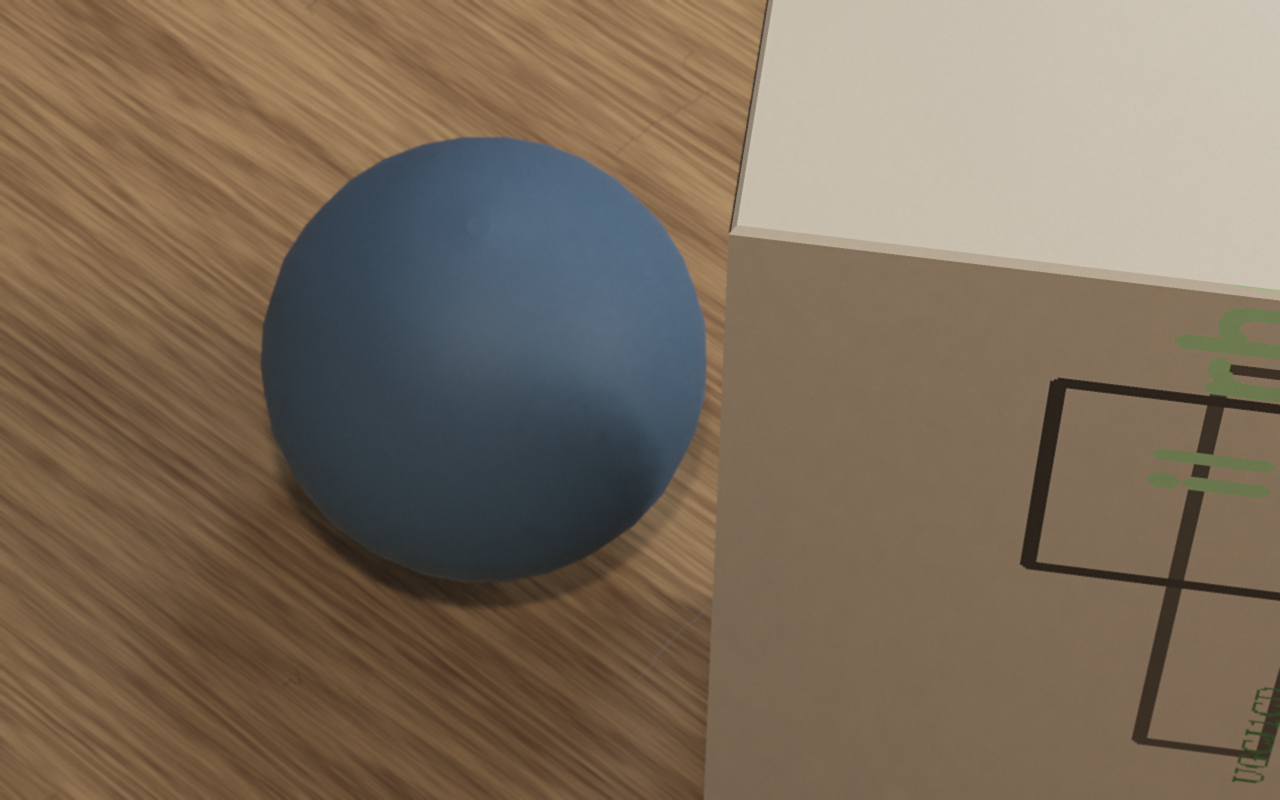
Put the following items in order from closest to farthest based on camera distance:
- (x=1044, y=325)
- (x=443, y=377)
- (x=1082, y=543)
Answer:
(x=1044, y=325) < (x=1082, y=543) < (x=443, y=377)

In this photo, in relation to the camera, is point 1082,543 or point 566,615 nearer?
point 1082,543

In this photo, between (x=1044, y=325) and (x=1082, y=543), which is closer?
(x=1044, y=325)

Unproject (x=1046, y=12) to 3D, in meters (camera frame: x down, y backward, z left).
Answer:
(-0.044, -0.446, -0.046)

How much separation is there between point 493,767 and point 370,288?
0.255ft

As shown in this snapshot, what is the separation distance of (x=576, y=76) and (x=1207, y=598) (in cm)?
21.6

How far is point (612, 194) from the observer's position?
0.574 m

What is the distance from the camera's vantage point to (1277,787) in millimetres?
512

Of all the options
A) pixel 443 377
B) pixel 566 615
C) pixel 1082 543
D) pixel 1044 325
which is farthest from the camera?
pixel 566 615

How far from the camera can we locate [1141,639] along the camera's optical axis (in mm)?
486

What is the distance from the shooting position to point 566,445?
56.0cm

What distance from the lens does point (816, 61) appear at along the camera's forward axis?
17.41 inches

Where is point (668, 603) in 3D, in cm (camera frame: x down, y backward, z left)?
(3.1, -60.3, -0.4)

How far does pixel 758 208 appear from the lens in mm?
431

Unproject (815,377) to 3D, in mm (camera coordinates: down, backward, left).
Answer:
(-3, -450, -20)

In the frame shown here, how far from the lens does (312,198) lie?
0.646 m

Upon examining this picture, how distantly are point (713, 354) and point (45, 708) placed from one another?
0.396ft

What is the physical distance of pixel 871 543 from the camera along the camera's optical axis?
0.477m

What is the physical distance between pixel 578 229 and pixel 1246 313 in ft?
0.512

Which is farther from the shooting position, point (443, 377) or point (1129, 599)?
point (443, 377)

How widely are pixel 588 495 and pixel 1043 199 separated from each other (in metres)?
0.149

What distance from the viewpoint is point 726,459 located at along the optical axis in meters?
0.466

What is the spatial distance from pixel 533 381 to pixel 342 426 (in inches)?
1.15
